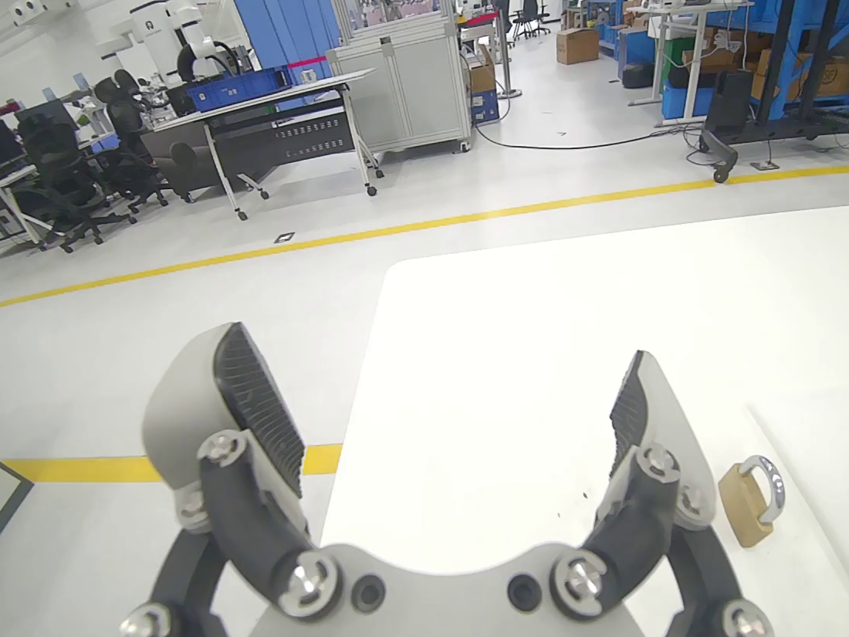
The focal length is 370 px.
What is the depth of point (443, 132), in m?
3.052
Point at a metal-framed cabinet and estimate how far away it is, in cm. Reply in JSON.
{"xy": [408, 84], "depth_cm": 279.3}
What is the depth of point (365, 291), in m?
1.839
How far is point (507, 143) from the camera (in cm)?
306.3
